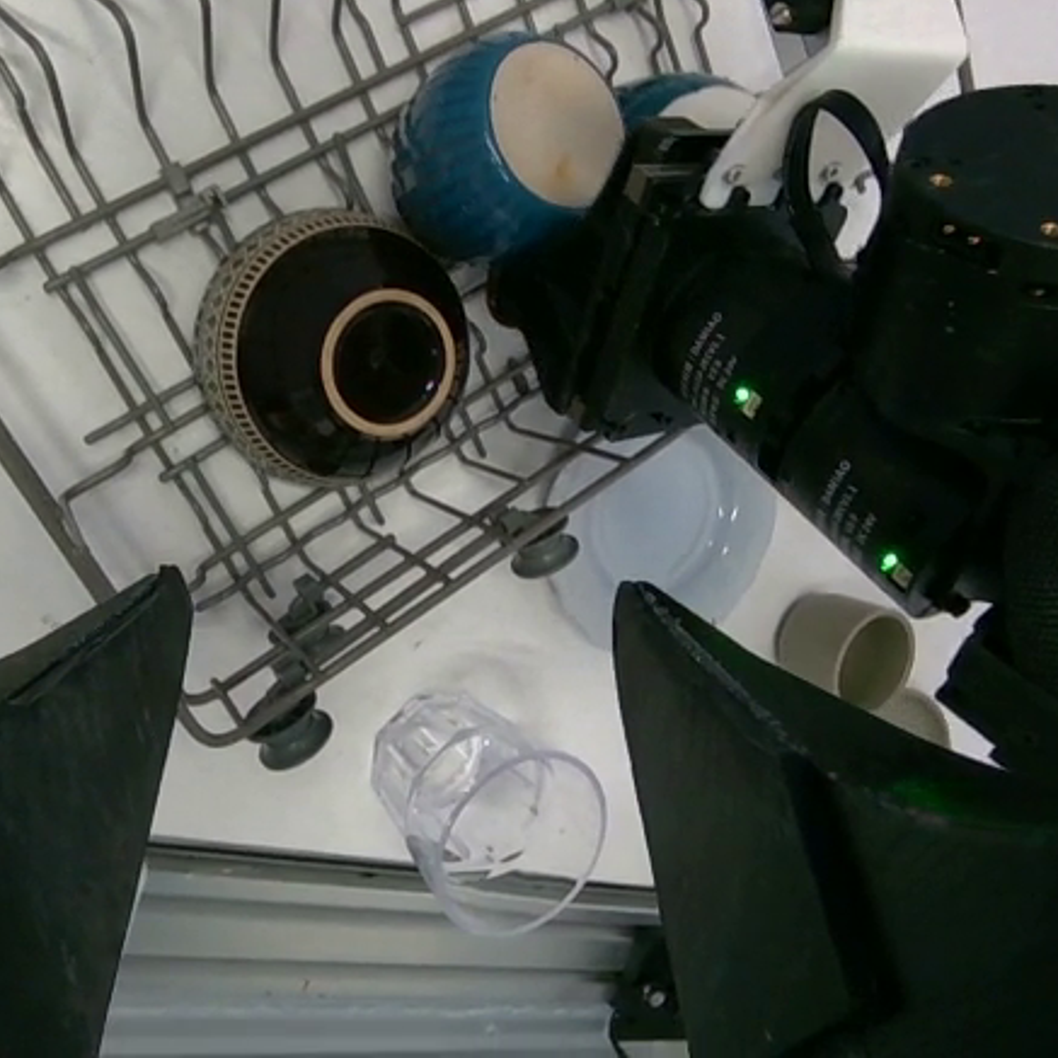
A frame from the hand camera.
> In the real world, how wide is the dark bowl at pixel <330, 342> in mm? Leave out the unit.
102
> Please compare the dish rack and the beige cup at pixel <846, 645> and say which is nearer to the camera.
dish rack
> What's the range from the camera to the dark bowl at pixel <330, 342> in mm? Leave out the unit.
334
